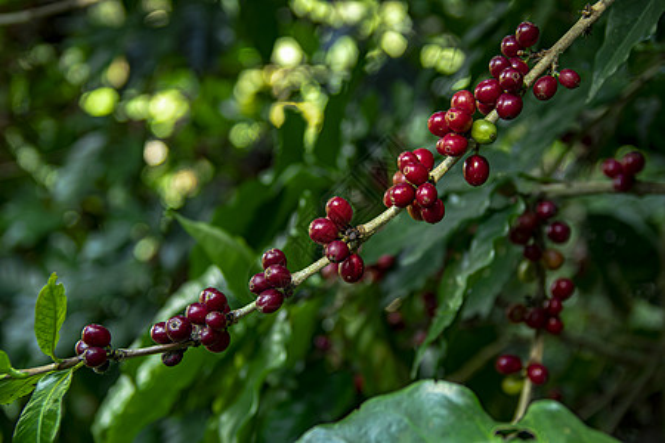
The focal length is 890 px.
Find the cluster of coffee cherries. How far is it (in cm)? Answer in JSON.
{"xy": [339, 239], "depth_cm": 47.0}
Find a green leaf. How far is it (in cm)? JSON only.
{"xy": [49, 315], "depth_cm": 46.7}
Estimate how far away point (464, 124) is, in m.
0.48
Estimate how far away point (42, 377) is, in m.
0.47
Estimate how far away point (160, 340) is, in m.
0.47
